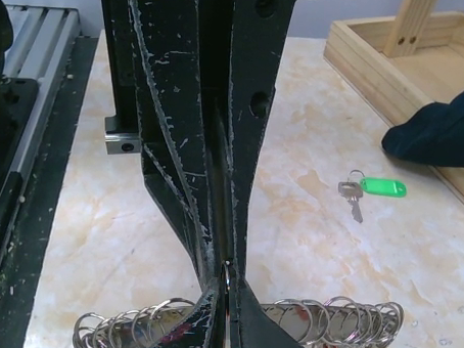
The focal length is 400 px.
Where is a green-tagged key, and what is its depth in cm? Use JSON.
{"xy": [392, 188], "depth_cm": 41.0}
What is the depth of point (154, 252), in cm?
33.6
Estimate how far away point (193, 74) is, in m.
0.133
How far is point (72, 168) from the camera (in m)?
0.390
